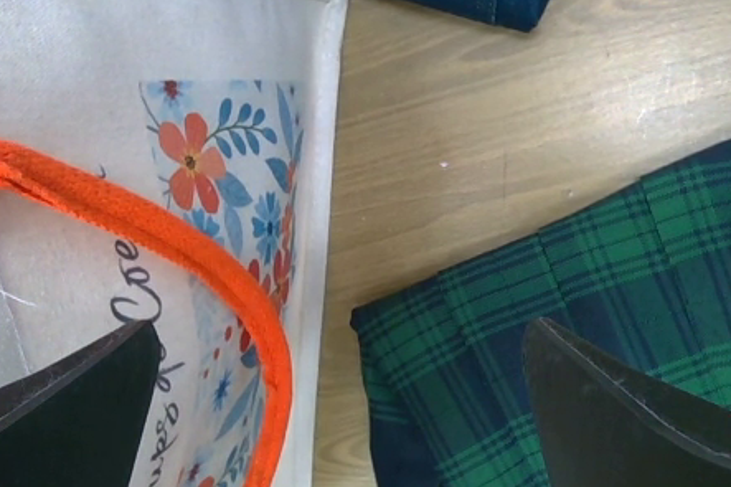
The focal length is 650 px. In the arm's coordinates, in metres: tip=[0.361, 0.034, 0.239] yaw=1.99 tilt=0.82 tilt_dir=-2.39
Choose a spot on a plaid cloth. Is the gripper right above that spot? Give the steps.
Plaid cloth: pixel (655, 347)
Where the gripper would land: (486, 242)
Gap right in the image ≈ 0.086 m
Gap up in the image ≈ -0.047 m
Image right, in the arm's axes = (cos(yaw), sin(yaw)) = (cos(1.99), sin(1.99)) = (-0.407, 0.913)
Image up, in the arm's axes = (-sin(yaw), cos(yaw)) = (-0.913, -0.407)
Move = gap right × image right + gap up × image up = 0.086 × (-0.407, 0.913) + (-0.047) × (-0.913, -0.407) = (0.008, 0.098) m
Target = tip + move = (0.361, 0.034) + (0.008, 0.098) = (0.369, 0.132) m
Length of the move = √(0.008² + 0.098²) = 0.098 m
Lined up (within 0.02 m)? 0.098 ≥ 0.02, so no
